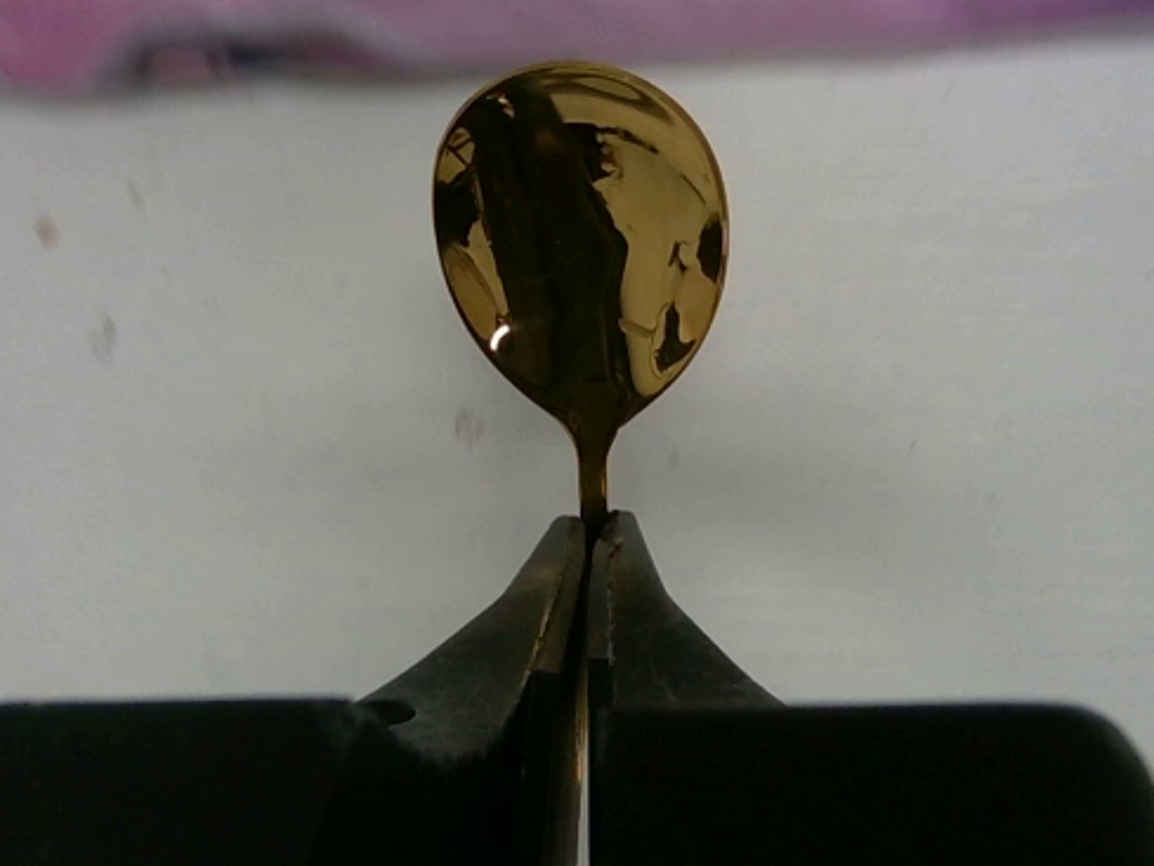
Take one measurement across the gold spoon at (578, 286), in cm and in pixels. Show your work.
True size ≈ 3.8 cm
Edges: (479, 346), (722, 201)
Size in the image = √((722 - 479)² + (346 - 201)²) = 283 px
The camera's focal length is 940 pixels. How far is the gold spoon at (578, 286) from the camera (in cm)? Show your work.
Depth = focal length · true size / size in the image = 940 · 3.8 / 283 = 12.6 cm
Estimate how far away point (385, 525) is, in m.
0.228
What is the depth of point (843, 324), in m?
0.206
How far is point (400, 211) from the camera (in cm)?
21.1
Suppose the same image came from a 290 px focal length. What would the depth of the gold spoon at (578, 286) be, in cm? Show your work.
Depth = focal length · true size / size in the image = 290 · 3.8 / 283 = 3.9 cm
